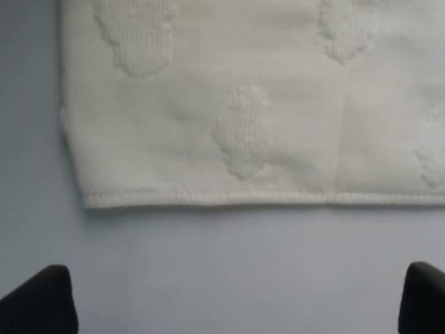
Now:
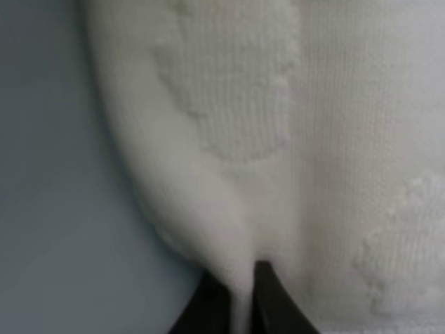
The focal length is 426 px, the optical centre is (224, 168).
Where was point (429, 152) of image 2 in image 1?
[201, 80]
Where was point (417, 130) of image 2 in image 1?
[194, 66]
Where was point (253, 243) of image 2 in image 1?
[96, 126]
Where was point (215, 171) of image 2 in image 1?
[75, 79]
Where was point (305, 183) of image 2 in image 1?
[130, 92]
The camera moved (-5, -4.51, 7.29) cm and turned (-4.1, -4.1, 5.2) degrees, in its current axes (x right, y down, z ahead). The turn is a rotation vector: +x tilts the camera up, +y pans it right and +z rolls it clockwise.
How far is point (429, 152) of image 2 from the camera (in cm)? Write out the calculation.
Same point in image 1: (201, 80)
Lens distortion: small
Without the rotation = (201, 80) rotated by (4.1, 4.1, -5.2) degrees = (222, 49)
Parallax in x = 222 - 429 = -207 px
Pixels from centre = 222 - 224 = -2 px
Depth = (focal length * move right - pixels from centre * move ahead) / parallax = (426 * (-5) - (-2) * 7.29) / (-207) = (-2130 - (-14.58)) / (-207) = -2115.42 / (-207) = 10.2 cm
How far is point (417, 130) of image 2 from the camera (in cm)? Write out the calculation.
Same point in image 1: (194, 66)
Lens distortion: small
Without the rotation = (194, 66) rotated by (4.1, 4.1, -5.2) degrees = (214, 35)
Parallax in x = 214 - 417 = -203 px
Pixels from centre = 214 - 224 = -10 px
Depth = (focal length * move right - pixels from centre * move ahead) / parallax = (426 * (-5) - (-10) * 7.29) / (-203) = (-2130 - (-72.9)) / (-203) = -2057.1 / (-203) = 10.1 cm
